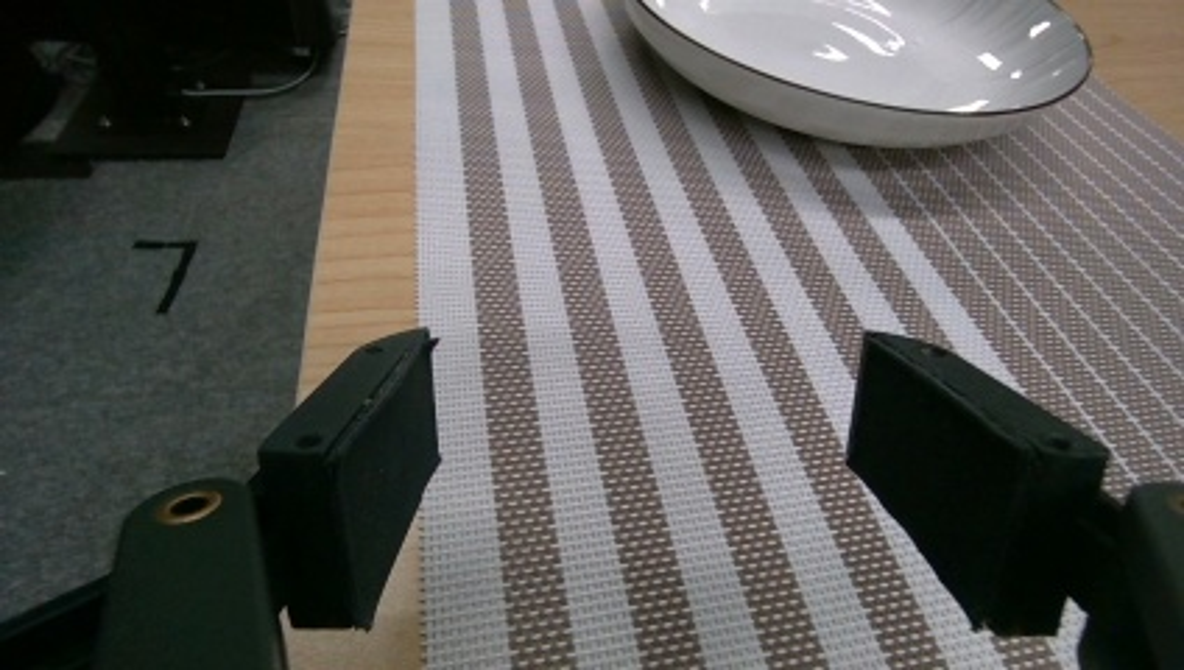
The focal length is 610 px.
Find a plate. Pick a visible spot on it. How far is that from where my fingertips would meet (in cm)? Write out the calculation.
Where the fingertips would meet: pixel (643, 375), depth ≈ 11.4 cm
Plate: pixel (881, 73), depth ≈ 25.5 cm
Ahead = object depth - fingertip depth = 25.5 - 11.4 = 14.1 cm
Right of the fingertips ≈ 11.3 cm
Down from the fingertips ≈ -11.8 cm
Total distance = √(ahead² + right² + down²) = √(14.1² + 11.3² + (-11.8)²) = 21.6 cm
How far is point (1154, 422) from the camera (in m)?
0.15
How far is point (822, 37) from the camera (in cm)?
27.2
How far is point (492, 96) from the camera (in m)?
0.21
